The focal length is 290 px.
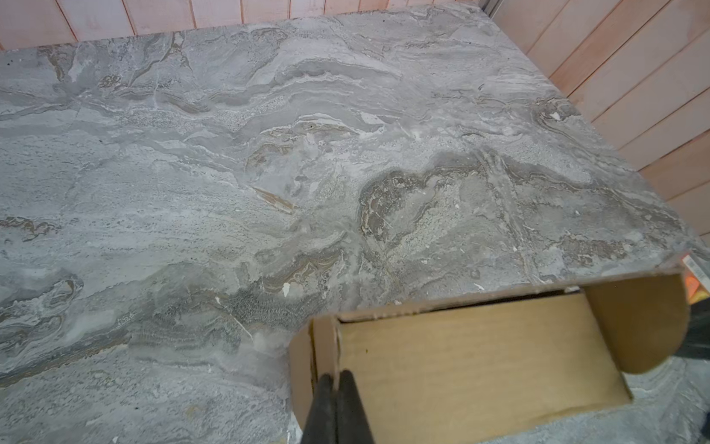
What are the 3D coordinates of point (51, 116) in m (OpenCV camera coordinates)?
(-0.317, -0.104, 0.279)

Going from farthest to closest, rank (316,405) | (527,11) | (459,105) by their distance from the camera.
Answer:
(527,11) → (459,105) → (316,405)

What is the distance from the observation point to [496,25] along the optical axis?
665mm

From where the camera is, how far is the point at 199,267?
0.845ft

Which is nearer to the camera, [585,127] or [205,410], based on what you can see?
[205,410]

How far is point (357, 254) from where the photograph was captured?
308 millimetres

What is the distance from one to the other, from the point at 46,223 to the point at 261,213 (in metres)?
0.186

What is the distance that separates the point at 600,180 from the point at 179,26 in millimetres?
663

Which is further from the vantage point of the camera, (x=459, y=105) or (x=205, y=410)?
(x=459, y=105)

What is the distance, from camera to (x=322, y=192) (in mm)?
328

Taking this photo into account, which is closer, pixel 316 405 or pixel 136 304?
pixel 316 405

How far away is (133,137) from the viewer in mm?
294

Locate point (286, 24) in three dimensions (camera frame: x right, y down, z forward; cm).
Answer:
(-10.8, -28.7, 43.9)

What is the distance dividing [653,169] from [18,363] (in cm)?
87.0

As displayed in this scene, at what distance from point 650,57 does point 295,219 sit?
2.089 ft

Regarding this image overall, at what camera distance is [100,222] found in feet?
0.821

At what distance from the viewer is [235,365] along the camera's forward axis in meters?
0.234

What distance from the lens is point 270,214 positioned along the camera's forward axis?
299 millimetres

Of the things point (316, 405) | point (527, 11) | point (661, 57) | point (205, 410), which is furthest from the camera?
point (527, 11)

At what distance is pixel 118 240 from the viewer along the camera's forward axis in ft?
0.814

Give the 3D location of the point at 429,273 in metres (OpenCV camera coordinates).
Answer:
(0.081, 0.054, 0.322)

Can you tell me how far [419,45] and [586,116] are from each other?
0.367 meters

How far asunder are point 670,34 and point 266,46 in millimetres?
624
